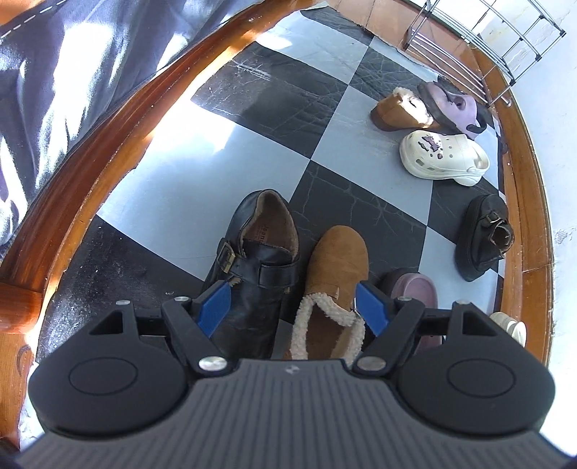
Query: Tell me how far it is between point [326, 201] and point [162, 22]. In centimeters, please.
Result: 39.2 cm
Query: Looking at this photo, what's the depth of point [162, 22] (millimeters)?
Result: 257 mm
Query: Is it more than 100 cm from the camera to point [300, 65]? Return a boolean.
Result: False
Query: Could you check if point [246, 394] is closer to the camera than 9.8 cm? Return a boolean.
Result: True
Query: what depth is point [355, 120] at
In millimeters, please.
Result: 552 mm
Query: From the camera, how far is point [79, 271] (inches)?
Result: 12.3 in
